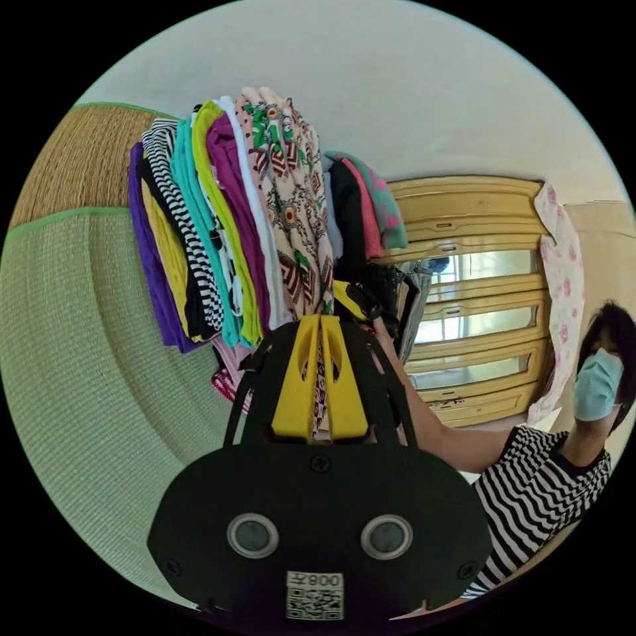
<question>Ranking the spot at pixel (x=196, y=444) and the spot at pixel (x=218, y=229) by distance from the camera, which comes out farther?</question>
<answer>The spot at pixel (x=196, y=444).</answer>
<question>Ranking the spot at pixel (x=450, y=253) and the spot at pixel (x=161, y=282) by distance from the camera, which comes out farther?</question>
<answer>The spot at pixel (x=450, y=253).</answer>
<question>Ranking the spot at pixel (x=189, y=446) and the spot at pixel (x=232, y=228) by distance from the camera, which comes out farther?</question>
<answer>The spot at pixel (x=189, y=446).</answer>
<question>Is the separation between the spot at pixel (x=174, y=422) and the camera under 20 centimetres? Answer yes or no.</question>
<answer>No.</answer>
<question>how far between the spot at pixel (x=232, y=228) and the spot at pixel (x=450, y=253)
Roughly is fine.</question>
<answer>~118 centimetres.</answer>
